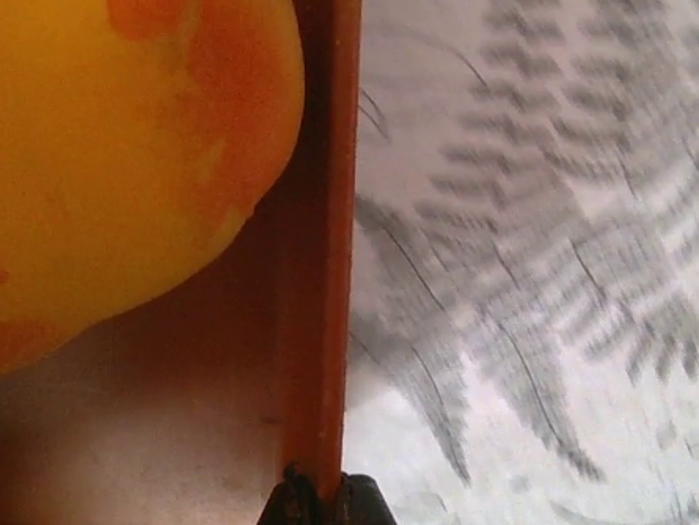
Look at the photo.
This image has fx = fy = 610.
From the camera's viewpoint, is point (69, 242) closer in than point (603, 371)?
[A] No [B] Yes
B
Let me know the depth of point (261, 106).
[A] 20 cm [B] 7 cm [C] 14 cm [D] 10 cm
B
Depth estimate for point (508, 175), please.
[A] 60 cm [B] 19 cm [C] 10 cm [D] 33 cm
C
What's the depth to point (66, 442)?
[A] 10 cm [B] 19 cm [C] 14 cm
A
